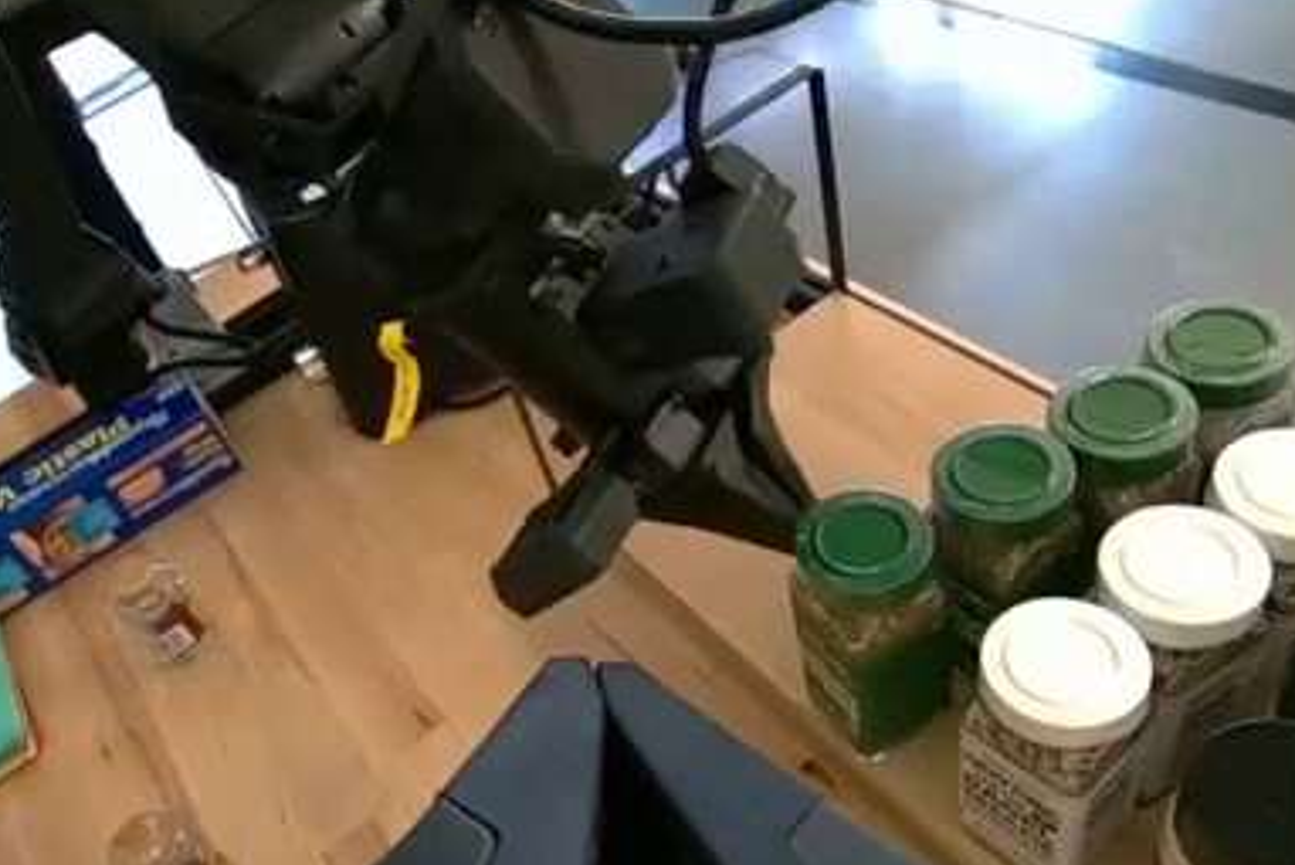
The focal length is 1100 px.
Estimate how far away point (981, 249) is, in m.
1.858
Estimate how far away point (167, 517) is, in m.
0.734
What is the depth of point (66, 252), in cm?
64.6
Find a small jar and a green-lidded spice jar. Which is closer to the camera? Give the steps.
Small jar: pixel (1279, 829), depth ≈ 26.8 cm
Green-lidded spice jar: pixel (866, 595), depth ≈ 35.4 cm
Comparison: 26.8 < 35.4
Answer: small jar
